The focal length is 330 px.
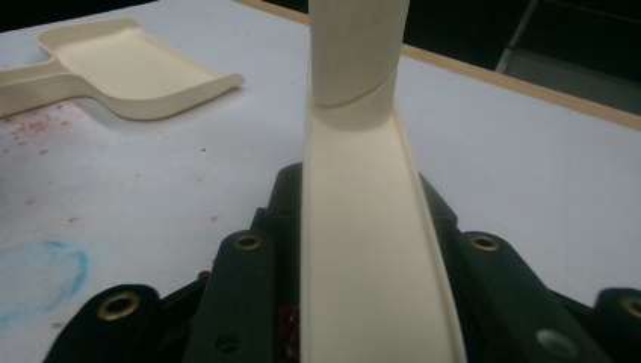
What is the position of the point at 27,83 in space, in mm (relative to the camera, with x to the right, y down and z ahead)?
(-204, -68, 228)

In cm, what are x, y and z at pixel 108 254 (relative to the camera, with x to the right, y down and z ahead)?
(-10.3, 3.6, 15.9)

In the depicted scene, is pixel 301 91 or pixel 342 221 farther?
pixel 301 91

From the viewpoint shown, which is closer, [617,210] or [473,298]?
[473,298]

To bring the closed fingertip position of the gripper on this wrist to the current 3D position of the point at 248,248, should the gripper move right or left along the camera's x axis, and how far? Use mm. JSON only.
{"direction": "left", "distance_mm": 24}

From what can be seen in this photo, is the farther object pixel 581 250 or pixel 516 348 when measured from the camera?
pixel 581 250

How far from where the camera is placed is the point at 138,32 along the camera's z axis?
13.64 inches

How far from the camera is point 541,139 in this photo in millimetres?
283

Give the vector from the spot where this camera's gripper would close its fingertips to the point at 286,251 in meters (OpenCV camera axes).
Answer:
(-0.017, 0.010, -0.033)

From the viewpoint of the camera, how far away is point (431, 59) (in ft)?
1.420

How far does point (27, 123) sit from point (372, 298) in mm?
272

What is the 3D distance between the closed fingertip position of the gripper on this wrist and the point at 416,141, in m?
0.166

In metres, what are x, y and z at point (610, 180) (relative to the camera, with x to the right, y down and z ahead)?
(0.221, 0.000, 0.249)

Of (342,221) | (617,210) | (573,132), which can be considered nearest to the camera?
(342,221)

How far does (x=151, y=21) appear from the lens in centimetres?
38.4

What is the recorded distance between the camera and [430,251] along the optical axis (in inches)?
2.89

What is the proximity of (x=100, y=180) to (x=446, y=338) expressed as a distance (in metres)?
0.205

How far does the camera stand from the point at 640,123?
1.193 feet

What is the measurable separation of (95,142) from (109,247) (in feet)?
0.304

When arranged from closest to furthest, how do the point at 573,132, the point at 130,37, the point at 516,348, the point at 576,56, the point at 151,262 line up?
the point at 516,348, the point at 151,262, the point at 573,132, the point at 130,37, the point at 576,56

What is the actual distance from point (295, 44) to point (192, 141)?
0.211 m

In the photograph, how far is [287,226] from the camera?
82 millimetres

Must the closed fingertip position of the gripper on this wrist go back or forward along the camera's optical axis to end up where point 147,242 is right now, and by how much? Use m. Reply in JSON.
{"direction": "forward", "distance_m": 0.054}

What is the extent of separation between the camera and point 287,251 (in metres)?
0.079

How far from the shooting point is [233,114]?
0.261m

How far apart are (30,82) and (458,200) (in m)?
0.305

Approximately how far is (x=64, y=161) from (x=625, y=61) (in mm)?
1784
